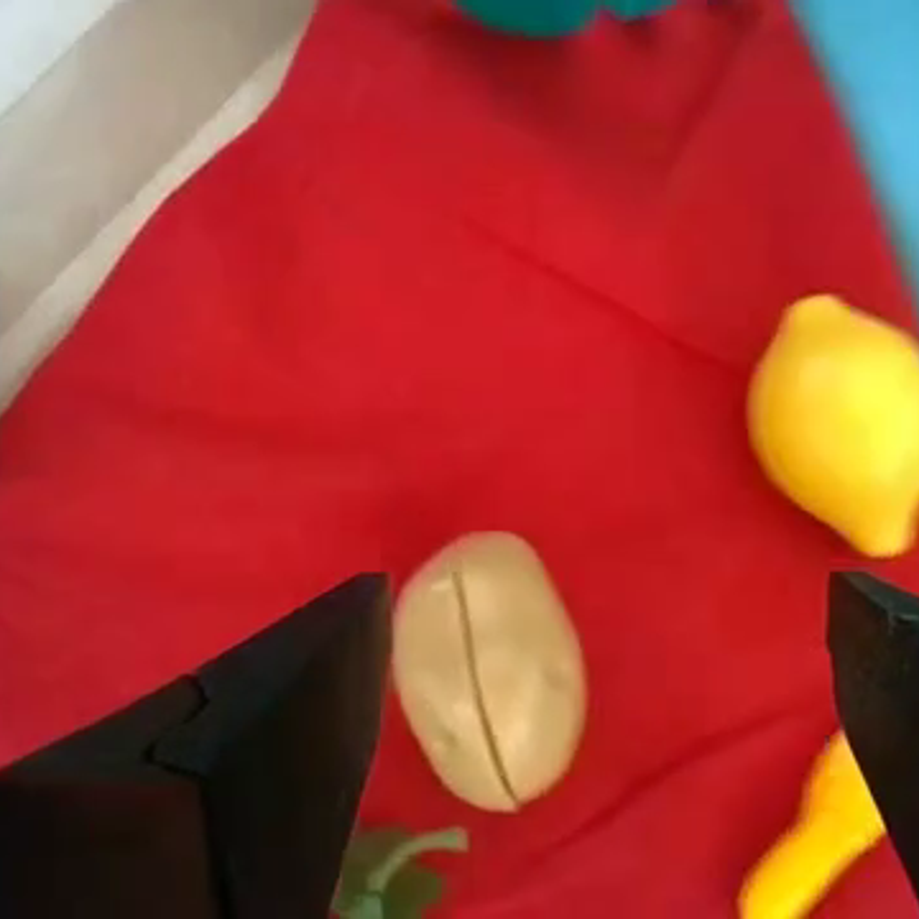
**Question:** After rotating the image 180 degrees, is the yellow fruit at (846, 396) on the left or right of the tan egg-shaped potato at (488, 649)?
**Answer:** left

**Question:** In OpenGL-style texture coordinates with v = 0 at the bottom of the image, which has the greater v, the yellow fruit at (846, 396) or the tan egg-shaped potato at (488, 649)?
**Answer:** the yellow fruit

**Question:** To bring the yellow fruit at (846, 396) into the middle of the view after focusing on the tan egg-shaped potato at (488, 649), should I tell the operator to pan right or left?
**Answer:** right

